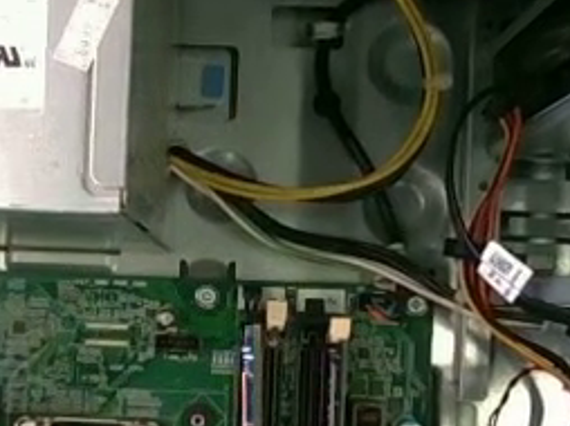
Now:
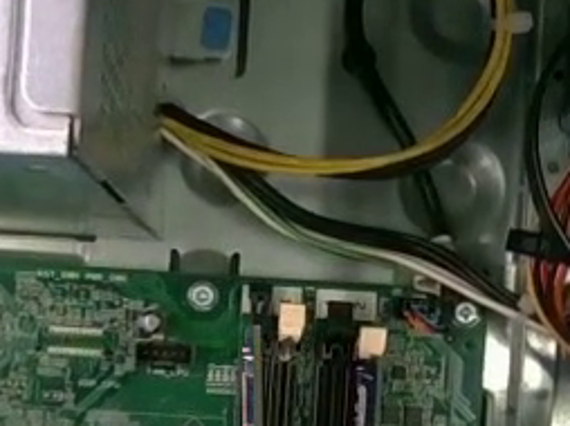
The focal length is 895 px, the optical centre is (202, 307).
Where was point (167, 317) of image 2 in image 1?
[179, 313]
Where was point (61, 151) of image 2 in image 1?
[116, 210]
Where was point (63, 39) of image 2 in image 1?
[115, 141]
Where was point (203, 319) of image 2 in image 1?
[207, 315]
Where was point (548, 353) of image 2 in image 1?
[484, 335]
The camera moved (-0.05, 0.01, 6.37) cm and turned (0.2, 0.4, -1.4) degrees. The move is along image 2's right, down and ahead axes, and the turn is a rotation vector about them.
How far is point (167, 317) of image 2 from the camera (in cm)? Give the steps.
Match in image 1: (179, 313)
Lens distortion: small
Without the rotation = (179, 313) rotated by (-0.2, -0.4, 1.4) degrees = (173, 315)
Parallax in x = 173 − 167 = 6 px, too small to triangulate
Depth by eye ≈ 24.6 cm
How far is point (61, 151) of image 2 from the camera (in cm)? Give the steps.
Match in image 1: (116, 210)
Lens distortion: small
Without the rotation = (116, 210) rotated by (-0.2, -0.4, 1.4) degrees = (112, 211)
Parallax in y = 211 − 151 = 60 px
Pixels from centre = 211 − 307 = -96 px
Depth = (focal length × move down − pixels from centre × move ahead) ÷ parallax = (895 × 0.01 − (-96) × 6.37) ÷ 60 = (8.95 − (-611.52)) ÷ 60 = 620.47 ÷ 60 = 10.3 cm
